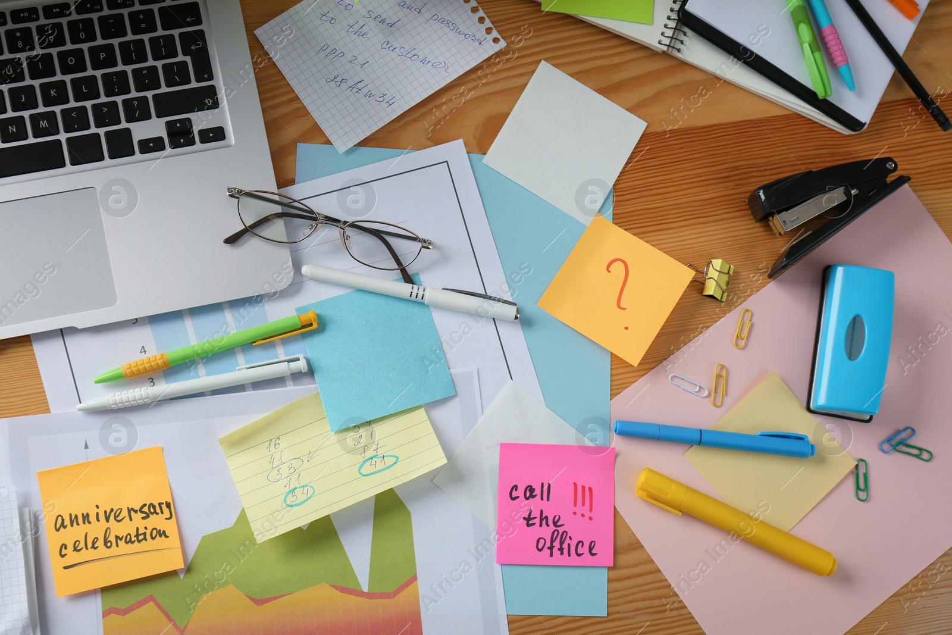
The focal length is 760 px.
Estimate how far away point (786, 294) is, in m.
0.504
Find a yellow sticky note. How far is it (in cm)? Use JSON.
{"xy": [323, 463], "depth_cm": 47.8}
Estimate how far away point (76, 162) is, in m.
0.451
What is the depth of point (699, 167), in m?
0.505
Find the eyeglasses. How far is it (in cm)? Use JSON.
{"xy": [307, 220], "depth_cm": 48.6}
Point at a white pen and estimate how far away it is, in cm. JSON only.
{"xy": [200, 384], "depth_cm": 47.3}
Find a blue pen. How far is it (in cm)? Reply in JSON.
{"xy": [723, 438], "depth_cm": 48.9}
